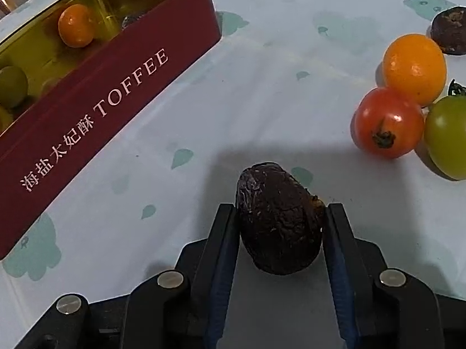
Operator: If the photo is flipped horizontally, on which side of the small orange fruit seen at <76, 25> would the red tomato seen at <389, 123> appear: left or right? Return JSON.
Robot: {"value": "left"}
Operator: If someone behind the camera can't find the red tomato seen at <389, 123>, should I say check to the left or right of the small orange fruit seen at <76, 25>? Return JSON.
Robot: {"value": "right"}
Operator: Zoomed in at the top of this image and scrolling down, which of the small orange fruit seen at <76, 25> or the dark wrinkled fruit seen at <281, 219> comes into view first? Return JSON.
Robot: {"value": "the small orange fruit"}
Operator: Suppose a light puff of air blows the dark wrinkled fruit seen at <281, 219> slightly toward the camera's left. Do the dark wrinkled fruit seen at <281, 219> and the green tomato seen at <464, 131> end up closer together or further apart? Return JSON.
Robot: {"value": "further apart"}
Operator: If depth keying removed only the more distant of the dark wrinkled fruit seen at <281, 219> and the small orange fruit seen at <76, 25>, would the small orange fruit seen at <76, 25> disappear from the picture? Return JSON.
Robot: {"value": "yes"}
